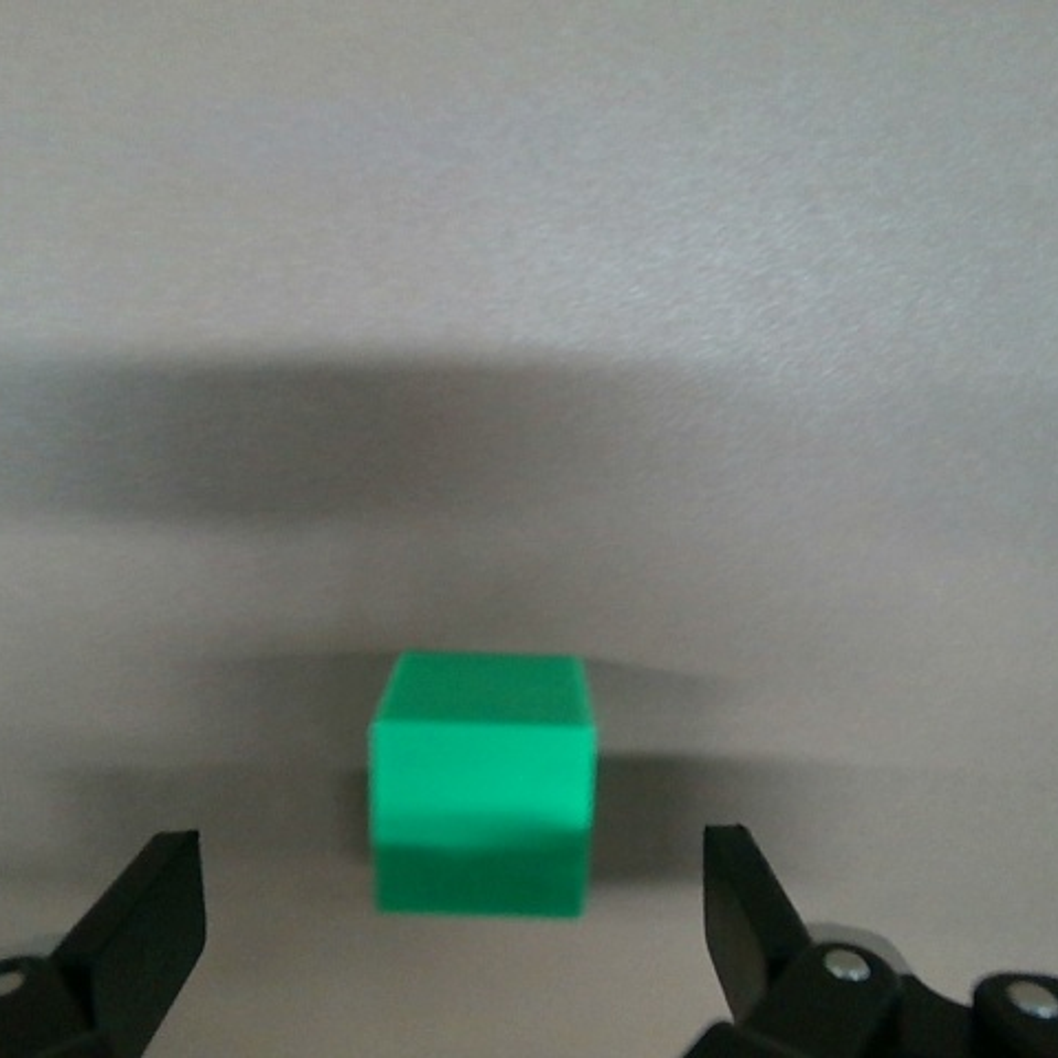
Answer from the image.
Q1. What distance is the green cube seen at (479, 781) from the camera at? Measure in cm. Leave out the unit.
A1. 13

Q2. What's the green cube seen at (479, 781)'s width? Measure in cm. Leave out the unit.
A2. 3

